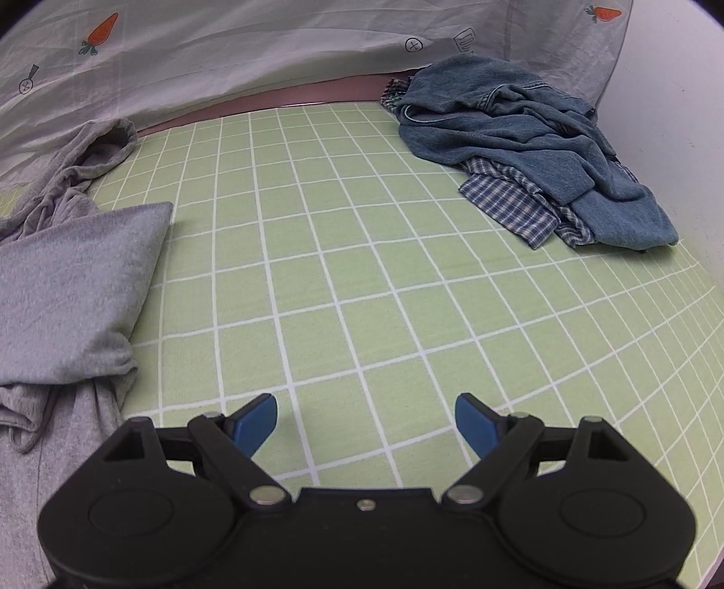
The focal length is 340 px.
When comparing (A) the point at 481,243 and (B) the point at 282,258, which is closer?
(B) the point at 282,258

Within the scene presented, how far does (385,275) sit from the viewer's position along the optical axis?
0.226 m

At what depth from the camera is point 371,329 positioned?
0.200 m

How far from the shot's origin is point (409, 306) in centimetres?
21.3

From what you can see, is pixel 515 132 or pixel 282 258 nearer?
pixel 282 258

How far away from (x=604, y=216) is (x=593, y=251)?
3.8cm

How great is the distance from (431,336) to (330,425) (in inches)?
3.16

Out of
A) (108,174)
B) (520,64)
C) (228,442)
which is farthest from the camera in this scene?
(520,64)

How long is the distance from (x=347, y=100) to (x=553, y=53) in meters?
0.406

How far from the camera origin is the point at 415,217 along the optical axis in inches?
10.62

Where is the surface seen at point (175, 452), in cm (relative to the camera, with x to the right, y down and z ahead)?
(-5.3, 3.8, 7.6)

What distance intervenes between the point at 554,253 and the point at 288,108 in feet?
1.273

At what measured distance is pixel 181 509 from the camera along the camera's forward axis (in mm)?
46

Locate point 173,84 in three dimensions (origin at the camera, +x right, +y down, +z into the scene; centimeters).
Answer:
(-26.8, -31.4, 32.4)

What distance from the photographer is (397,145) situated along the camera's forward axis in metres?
0.350

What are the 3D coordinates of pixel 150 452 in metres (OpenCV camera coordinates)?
(-0.053, 0.034, 0.064)

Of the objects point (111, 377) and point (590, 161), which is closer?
point (111, 377)

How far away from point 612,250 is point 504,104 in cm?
21.4

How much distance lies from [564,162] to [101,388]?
41.8cm

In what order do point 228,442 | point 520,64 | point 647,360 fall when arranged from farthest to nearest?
1. point 520,64
2. point 647,360
3. point 228,442

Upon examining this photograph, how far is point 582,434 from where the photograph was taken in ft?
0.241

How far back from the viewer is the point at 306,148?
328 mm

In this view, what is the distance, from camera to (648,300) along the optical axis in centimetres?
25.0
